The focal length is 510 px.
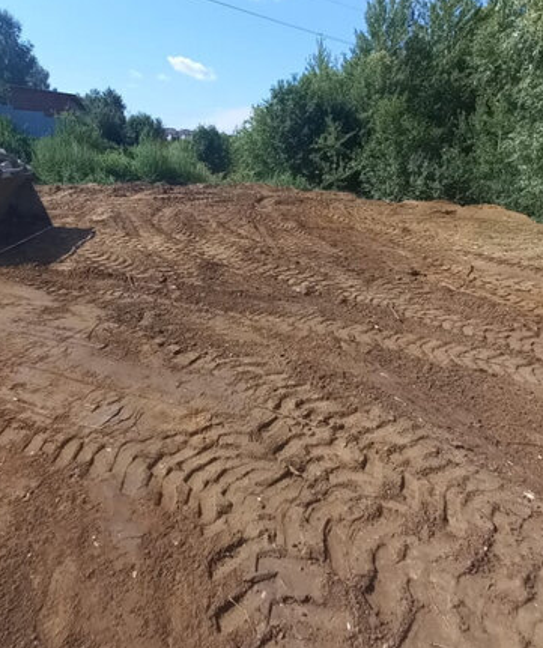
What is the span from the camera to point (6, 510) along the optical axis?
2.99 metres

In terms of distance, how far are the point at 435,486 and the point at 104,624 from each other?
1.94m

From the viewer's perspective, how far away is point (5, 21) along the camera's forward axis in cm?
6921

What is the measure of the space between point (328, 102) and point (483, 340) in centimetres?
1560

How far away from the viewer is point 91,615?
7.91 feet

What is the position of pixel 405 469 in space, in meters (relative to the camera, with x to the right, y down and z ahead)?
(0.84, 0.91, 3.16)

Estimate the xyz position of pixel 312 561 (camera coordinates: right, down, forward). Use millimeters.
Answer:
(211, 1222, 2590)

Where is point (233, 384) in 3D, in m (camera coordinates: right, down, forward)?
(-0.30, 0.49, 4.11)

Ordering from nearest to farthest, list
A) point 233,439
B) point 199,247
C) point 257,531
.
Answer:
point 257,531
point 233,439
point 199,247

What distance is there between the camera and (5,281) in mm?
6510

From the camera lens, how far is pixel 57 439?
11.5ft

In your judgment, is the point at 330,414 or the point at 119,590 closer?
the point at 119,590

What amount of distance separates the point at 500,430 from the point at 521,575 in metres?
1.27

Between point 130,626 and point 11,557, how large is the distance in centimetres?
83

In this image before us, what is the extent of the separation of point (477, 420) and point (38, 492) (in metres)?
3.00

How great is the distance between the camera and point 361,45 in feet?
62.7

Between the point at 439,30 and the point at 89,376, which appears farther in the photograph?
the point at 439,30

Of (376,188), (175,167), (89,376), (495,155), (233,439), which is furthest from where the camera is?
(175,167)

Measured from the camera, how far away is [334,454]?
10.8 feet

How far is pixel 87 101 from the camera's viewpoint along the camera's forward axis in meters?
33.8

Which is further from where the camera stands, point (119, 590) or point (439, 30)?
point (439, 30)

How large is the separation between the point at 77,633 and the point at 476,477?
234 cm

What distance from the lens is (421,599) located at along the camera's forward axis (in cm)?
241
